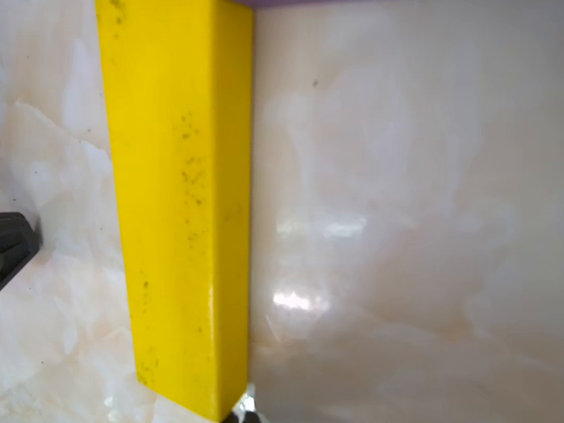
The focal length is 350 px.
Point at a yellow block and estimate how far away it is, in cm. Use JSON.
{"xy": [175, 36], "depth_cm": 6.2}
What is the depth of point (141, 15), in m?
0.06
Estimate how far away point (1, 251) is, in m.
0.12
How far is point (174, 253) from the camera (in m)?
0.07
